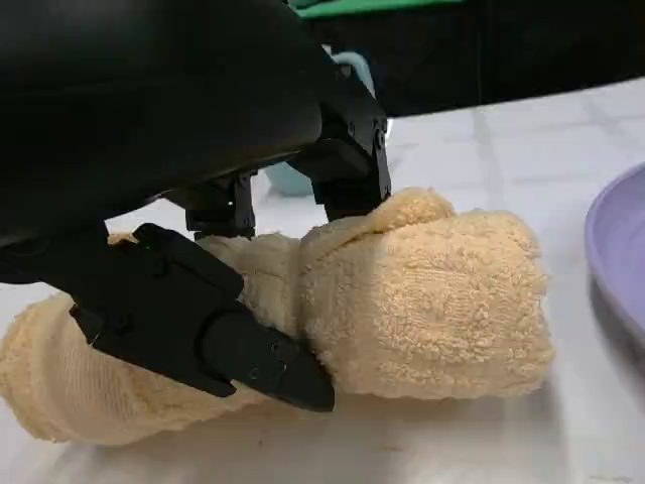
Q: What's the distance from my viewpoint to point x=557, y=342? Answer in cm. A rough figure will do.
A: 15 cm.
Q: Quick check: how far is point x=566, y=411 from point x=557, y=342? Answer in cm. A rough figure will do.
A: 3 cm.
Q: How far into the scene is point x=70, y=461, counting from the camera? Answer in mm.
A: 157 mm.
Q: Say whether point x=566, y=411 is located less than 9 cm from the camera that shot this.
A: No.
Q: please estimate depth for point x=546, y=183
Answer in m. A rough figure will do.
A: 0.24 m.
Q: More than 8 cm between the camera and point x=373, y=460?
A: Yes.
